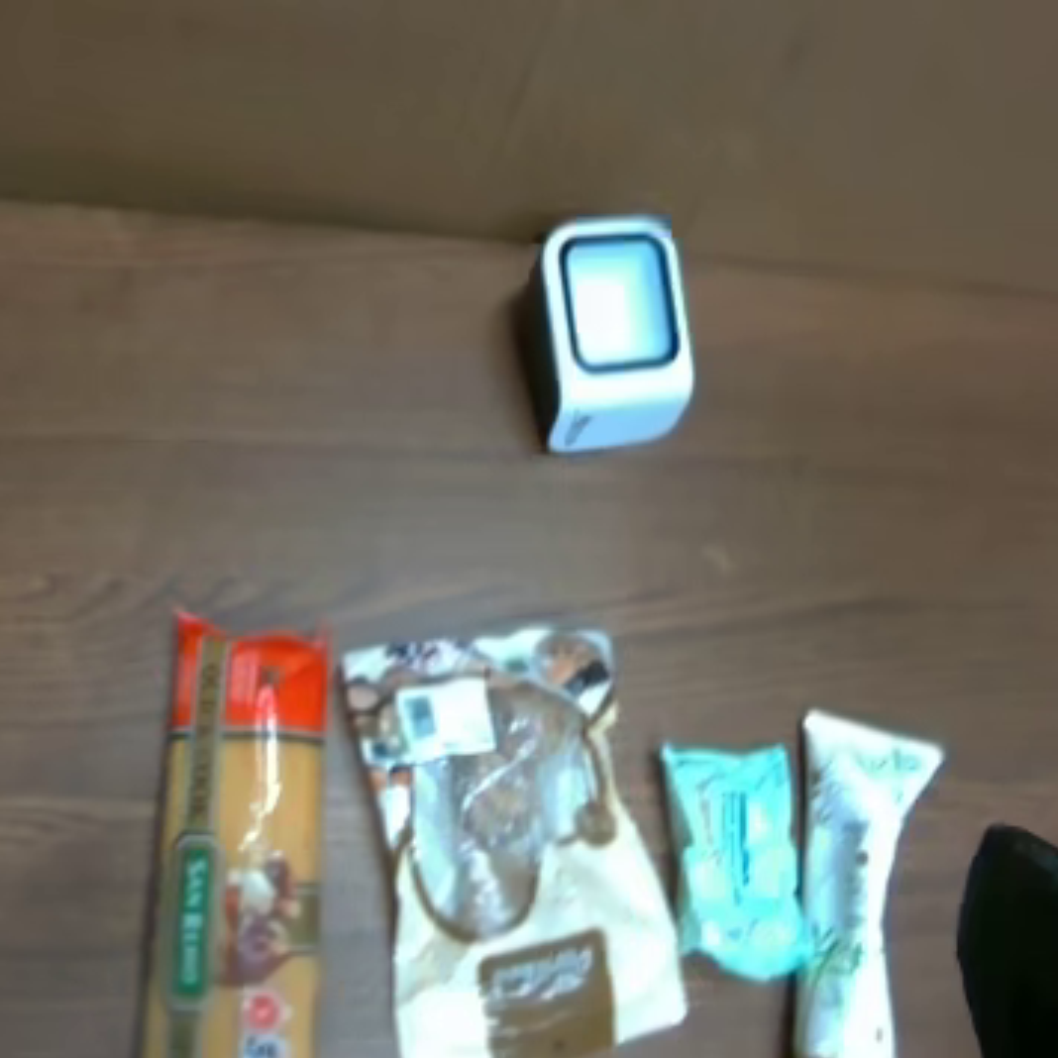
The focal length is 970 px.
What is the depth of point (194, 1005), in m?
0.450
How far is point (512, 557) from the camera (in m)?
0.600
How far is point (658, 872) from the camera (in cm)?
54.7
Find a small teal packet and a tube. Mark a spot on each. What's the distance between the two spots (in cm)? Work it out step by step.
Small teal packet: pixel (741, 916), depth ≈ 52.0 cm
Tube: pixel (872, 768), depth ≈ 55.8 cm
Offset across the image ≈ 11.3 cm
Depth offset = 55.8 - 52.0 = 3.8 cm
Total distance = √(offset across the image² + depth offset²) = √(11.3² + 3.8²) = 11.9 cm
